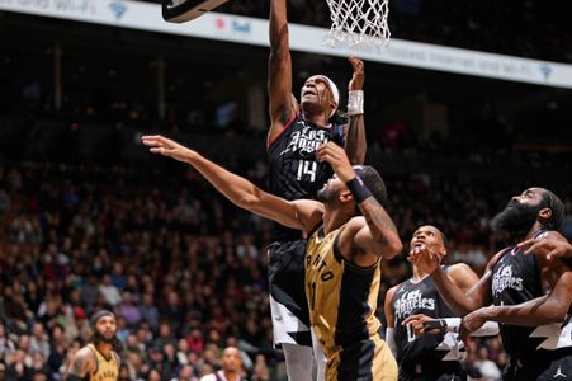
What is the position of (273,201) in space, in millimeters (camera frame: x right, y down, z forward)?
(-69, 59, 6119)

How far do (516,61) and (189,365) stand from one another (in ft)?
48.9

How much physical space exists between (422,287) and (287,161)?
4.39ft

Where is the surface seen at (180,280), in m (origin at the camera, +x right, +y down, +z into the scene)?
(-1.98, 1.68, 21.03)

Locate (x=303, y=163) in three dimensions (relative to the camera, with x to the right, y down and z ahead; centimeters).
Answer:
(10, -16, 648)

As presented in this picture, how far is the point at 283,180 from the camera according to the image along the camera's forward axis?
21.3 feet

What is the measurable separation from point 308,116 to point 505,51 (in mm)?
22932

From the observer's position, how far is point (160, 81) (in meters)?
28.5

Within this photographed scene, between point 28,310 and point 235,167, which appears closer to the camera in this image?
point 28,310

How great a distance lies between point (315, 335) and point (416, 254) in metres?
0.68

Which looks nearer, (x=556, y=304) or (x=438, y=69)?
(x=556, y=304)

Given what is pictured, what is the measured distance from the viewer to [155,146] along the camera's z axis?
18.9 feet

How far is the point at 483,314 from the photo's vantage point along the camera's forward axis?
18.6 ft

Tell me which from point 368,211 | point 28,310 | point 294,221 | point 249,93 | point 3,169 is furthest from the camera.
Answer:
point 249,93

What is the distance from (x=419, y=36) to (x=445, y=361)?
2112 cm

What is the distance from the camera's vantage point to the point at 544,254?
18.7 feet

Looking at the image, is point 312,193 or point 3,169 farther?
point 3,169

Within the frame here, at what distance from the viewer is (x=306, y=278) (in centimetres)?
580

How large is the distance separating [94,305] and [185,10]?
44.2 ft

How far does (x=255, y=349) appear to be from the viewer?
1869cm

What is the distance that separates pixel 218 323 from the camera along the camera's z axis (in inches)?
777

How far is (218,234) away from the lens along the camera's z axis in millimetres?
23620

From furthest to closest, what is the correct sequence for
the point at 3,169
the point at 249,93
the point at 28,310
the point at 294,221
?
the point at 249,93, the point at 3,169, the point at 28,310, the point at 294,221
